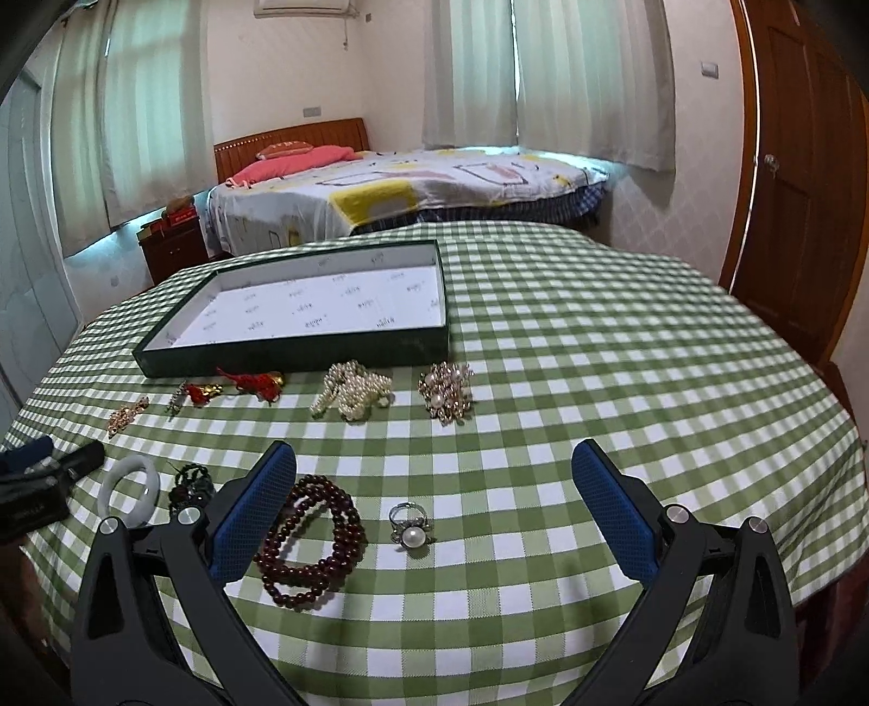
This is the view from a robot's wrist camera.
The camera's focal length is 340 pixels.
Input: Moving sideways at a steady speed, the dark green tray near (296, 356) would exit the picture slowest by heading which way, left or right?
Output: Right.
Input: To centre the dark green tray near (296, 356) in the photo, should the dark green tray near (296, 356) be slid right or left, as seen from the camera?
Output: Right.
